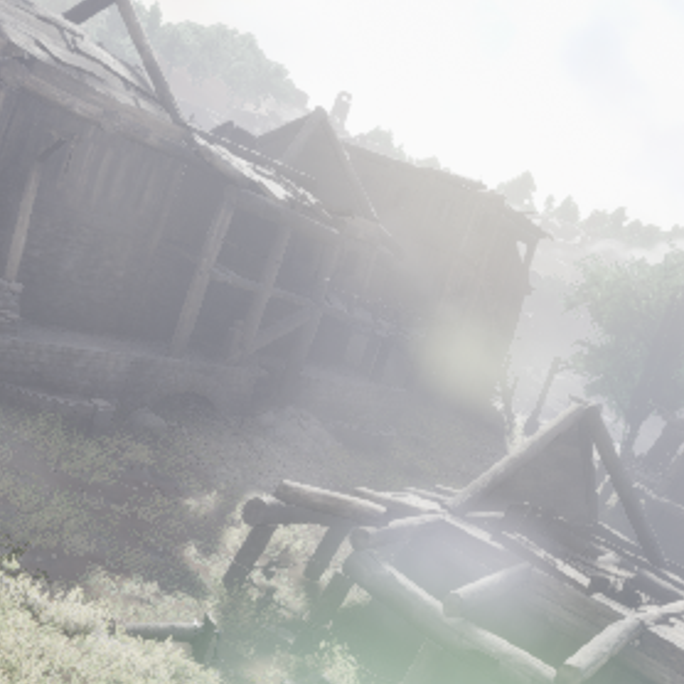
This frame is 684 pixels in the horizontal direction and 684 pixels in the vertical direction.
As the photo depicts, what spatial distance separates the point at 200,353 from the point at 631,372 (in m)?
25.4

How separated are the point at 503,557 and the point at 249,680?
5.07 m

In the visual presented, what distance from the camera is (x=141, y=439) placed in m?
20.2

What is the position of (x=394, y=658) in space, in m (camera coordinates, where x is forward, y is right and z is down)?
(15.13, 1.07, 6.36)

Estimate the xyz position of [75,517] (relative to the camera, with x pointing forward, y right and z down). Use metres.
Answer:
(15.02, -4.72, 3.29)

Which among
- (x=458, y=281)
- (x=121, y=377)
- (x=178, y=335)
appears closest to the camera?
(x=121, y=377)

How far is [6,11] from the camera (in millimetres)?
20932

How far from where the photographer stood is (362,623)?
51.5 feet

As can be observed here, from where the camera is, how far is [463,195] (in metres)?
34.2

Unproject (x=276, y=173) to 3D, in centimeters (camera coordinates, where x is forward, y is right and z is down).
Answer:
(2531, -173, -488)

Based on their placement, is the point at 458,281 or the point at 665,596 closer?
the point at 665,596

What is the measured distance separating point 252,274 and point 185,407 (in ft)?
18.7

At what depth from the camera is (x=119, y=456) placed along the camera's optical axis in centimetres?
1889

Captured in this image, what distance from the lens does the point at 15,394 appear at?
1857 cm

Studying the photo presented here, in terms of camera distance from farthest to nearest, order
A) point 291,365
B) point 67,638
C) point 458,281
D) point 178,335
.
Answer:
point 458,281 → point 291,365 → point 178,335 → point 67,638

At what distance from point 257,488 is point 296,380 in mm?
6658

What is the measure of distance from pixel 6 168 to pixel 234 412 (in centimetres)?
839

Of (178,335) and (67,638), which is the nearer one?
(67,638)

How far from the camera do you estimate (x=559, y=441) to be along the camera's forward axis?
61.9 feet

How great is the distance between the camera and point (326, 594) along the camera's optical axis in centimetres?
1391

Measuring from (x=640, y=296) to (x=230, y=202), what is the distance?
2575 centimetres

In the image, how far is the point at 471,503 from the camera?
52.8 ft

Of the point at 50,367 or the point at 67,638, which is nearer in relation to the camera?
the point at 67,638
